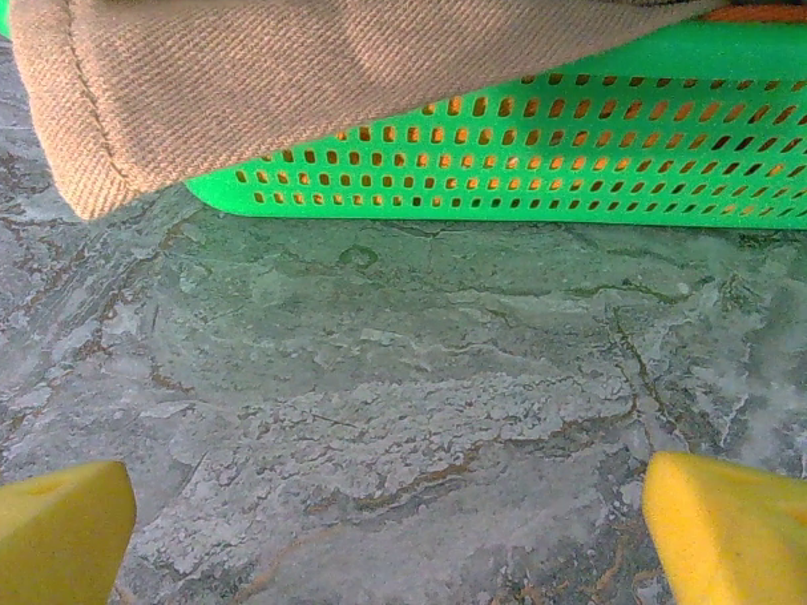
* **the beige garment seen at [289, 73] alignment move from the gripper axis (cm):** 2 to the left, then 7 up
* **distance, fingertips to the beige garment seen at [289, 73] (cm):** 8
